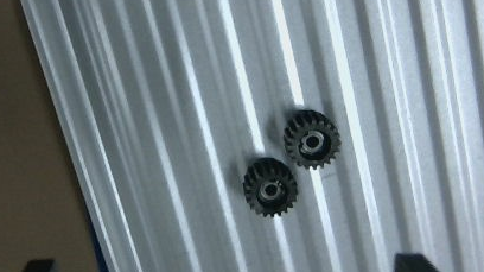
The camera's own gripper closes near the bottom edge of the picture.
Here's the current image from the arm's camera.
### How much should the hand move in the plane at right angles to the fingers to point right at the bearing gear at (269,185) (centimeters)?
2.4 cm to the right, 0.3 cm up.

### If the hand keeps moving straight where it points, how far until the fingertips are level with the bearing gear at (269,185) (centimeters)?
Around 6.7 cm.

